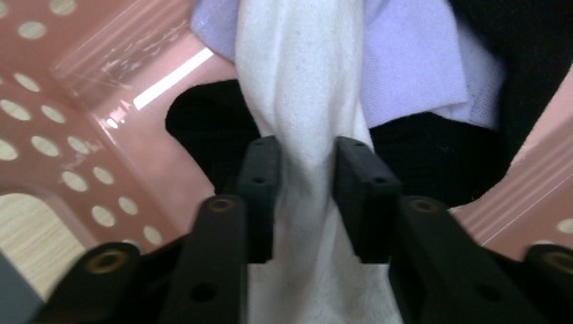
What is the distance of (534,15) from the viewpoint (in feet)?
0.391

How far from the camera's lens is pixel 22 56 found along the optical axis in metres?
0.115

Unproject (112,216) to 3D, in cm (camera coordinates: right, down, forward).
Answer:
(-6.2, 1.9, 10.4)

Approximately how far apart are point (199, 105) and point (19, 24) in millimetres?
69

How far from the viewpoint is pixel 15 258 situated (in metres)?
0.138

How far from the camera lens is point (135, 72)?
0.134m

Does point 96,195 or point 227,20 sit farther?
point 227,20

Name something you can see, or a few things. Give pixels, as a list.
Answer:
- white cloth [297, 101]

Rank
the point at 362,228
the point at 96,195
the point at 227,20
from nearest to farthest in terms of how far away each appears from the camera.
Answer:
the point at 362,228, the point at 96,195, the point at 227,20

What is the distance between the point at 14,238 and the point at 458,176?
8.23 inches

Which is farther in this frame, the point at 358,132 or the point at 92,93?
the point at 92,93

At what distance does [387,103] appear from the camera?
12.4 cm

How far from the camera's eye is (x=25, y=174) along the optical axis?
85 mm

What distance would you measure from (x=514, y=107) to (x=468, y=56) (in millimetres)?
28

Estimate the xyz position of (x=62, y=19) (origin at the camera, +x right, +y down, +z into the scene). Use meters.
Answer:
(-0.088, -0.056, 0.115)

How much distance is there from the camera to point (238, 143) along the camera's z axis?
0.378 ft

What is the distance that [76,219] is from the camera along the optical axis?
90 millimetres
